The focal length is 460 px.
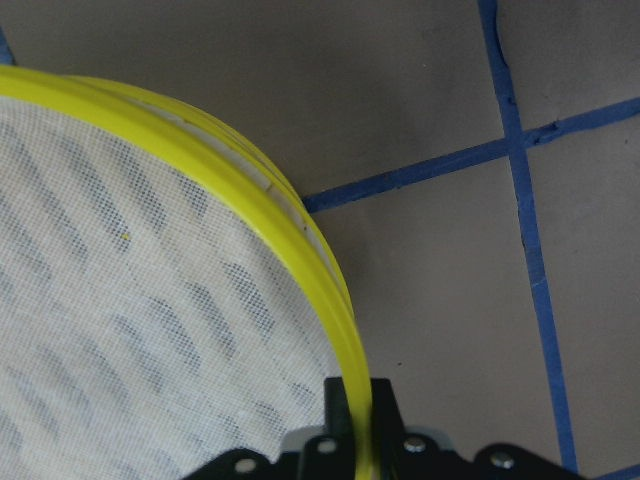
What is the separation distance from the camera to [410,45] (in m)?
0.238

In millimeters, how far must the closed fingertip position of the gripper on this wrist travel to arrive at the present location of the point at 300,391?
21

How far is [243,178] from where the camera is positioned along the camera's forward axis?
0.382ft

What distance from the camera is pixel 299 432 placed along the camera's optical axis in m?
0.128

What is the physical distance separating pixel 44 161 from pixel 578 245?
270 millimetres

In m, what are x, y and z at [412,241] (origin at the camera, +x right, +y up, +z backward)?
(0.052, 0.000, -0.263)

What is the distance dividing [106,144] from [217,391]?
88 millimetres

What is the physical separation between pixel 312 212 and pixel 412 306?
3.22 inches

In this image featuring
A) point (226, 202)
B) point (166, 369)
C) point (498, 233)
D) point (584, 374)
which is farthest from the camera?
point (584, 374)

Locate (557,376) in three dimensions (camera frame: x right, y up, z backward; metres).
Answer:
(0.149, -0.085, -0.292)

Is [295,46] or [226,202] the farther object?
[295,46]

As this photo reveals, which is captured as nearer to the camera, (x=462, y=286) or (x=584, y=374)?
(x=462, y=286)

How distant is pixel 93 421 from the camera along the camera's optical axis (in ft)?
0.544

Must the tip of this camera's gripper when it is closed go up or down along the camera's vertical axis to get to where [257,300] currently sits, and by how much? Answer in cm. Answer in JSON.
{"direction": "up", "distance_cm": 3.9}

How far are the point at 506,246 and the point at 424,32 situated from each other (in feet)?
0.415

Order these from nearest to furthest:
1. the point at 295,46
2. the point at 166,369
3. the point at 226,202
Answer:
the point at 226,202 < the point at 166,369 < the point at 295,46

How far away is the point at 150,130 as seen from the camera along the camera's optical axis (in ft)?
0.360

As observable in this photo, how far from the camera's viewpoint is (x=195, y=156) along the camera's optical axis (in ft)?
0.368

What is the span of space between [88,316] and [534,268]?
23.6 cm

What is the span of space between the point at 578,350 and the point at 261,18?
26.7 centimetres

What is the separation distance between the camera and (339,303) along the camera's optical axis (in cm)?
12.6

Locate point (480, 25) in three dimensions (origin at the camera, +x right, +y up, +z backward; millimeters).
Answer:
(82, 111, -238)

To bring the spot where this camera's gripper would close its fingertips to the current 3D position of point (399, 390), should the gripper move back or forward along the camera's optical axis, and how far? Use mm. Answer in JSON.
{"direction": "forward", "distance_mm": 126}

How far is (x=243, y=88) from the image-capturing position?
237 mm

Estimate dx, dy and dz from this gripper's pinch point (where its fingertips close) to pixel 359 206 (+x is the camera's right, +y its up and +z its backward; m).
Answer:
(0.009, 0.077, -0.096)

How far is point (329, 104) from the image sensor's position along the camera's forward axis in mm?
242
